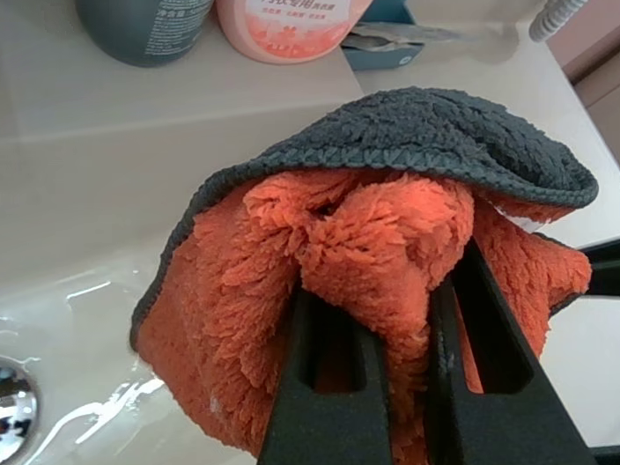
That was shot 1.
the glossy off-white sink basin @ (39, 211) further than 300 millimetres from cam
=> Yes
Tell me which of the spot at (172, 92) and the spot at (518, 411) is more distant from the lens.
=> The spot at (172, 92)
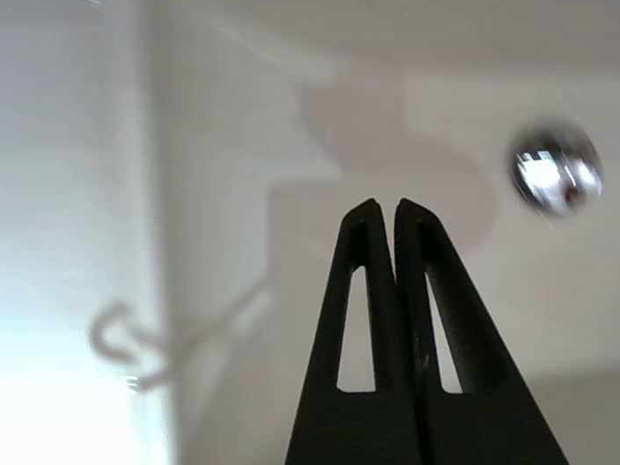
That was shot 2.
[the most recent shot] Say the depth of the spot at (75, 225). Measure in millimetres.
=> 363 millimetres
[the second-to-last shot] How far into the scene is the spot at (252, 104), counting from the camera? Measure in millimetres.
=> 407 millimetres
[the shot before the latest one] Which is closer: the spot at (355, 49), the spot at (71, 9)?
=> The spot at (71, 9)
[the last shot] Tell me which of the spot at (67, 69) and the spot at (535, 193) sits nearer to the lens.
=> The spot at (67, 69)
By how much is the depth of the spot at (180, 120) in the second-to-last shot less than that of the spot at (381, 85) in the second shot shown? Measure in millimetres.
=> 74 millimetres
